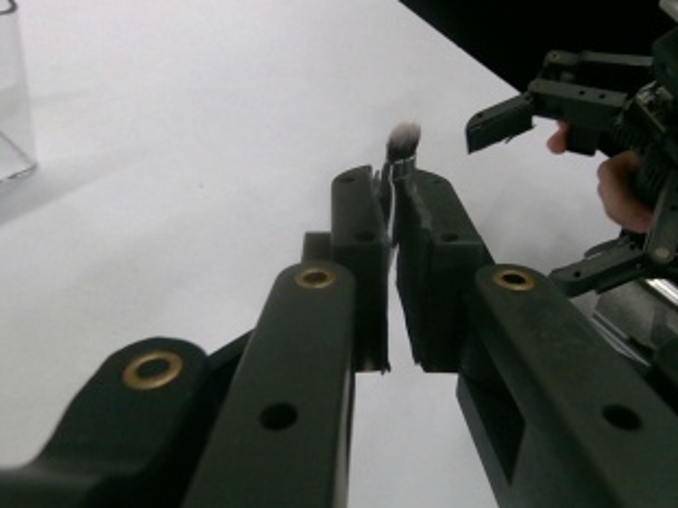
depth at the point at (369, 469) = 0.216 meters
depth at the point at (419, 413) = 0.242 meters
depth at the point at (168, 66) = 0.335 meters
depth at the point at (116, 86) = 0.305 meters
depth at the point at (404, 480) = 0.218 meters
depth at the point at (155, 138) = 0.290 meters
